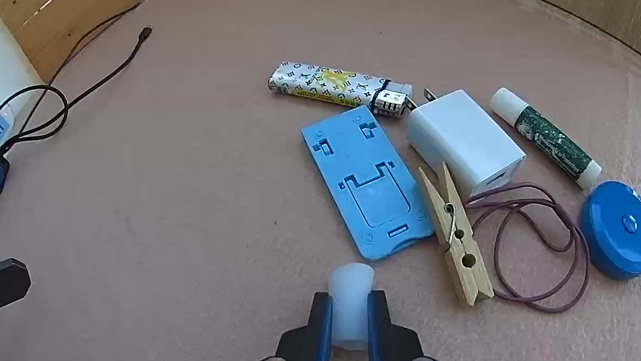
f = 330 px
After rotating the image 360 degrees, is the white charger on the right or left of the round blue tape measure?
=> Left
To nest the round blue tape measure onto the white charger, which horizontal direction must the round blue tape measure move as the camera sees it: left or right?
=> Left
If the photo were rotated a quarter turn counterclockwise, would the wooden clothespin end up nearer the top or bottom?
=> Top
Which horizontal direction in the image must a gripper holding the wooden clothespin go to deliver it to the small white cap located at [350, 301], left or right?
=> Left
